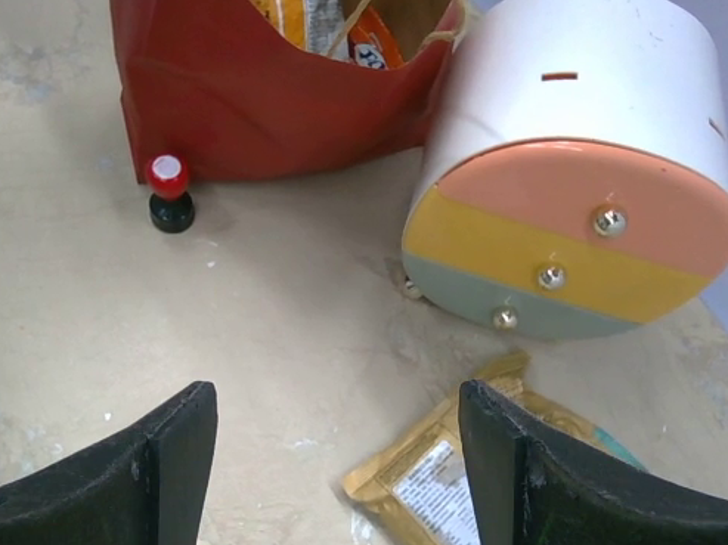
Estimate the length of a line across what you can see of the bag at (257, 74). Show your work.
Actual size: about 26.0 cm
Edge pixels: (120, 74), (443, 74)
Apparent size = 443 - 120 = 323 px
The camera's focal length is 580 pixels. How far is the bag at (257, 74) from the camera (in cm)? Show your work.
Depth = focal length * actual size / apparent size = 580 * 26.0 / 323 = 46.7 cm
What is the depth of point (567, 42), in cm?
39.1
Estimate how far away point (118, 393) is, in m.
0.484
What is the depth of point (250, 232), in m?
0.565
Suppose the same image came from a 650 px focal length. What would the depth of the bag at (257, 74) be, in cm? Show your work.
Depth = focal length * actual size / apparent size = 650 * 26.0 / 323 = 52.3 cm
